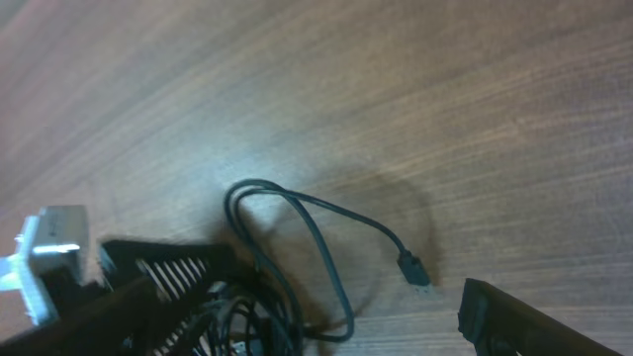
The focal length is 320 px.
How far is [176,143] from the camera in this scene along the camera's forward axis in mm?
297

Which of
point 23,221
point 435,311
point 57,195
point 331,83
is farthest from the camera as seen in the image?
point 23,221

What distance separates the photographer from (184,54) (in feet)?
0.971

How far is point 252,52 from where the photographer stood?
0.854 feet

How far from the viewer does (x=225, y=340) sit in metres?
0.248

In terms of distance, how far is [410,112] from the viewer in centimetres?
20.3

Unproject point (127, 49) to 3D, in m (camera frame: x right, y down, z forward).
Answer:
(-0.196, -0.134, 0.336)

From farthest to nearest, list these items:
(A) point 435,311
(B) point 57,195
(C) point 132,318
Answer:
1. (B) point 57,195
2. (A) point 435,311
3. (C) point 132,318

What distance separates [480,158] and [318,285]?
0.442ft

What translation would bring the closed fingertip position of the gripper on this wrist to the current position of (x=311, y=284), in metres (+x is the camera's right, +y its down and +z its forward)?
(-0.001, 0.042, 0.136)

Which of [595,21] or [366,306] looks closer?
[595,21]

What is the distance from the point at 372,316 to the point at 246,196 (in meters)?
0.129

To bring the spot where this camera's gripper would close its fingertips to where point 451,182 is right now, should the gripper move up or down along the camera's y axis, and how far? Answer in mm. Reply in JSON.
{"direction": "up", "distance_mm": 32}

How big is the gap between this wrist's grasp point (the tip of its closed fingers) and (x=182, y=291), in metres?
0.125

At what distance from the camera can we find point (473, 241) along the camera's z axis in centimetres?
18.5

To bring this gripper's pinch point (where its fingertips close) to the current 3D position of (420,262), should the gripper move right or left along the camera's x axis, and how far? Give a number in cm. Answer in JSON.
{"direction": "right", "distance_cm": 6.3}

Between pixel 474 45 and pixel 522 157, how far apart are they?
71 mm

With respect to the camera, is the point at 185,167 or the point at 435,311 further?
the point at 185,167

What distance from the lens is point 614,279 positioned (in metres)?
0.157

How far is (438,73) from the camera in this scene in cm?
19.6

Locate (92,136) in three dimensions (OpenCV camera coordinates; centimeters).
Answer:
(-25.0, -4.6, 36.0)

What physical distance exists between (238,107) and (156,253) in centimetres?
13.1

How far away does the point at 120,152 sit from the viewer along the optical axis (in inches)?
13.21

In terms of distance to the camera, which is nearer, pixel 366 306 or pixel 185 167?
pixel 366 306

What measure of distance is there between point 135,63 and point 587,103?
37.1 cm

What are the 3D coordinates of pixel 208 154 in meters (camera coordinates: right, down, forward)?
(-0.091, -0.020, 0.279)

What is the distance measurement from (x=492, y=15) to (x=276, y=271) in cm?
22.0
